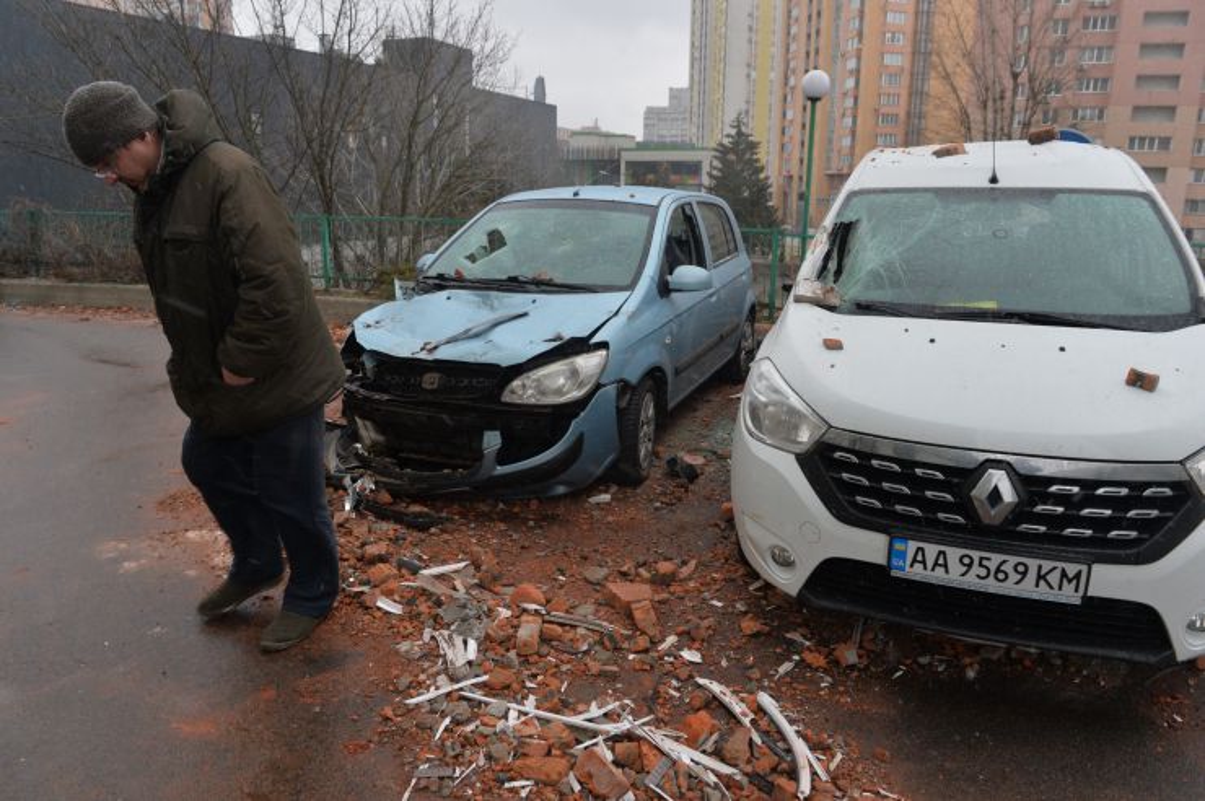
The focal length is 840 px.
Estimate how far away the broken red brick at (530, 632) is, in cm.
307.8
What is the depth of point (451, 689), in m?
2.813
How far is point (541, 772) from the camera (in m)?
2.441
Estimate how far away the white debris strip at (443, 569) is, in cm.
366.8
